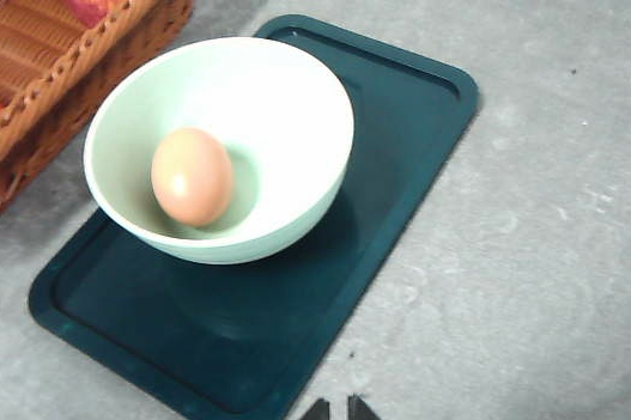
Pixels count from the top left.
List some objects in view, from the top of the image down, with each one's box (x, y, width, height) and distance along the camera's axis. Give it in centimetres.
light green bowl: [84, 37, 269, 227]; 30.9 cm
brown egg: [151, 128, 82, 98]; 27.7 cm

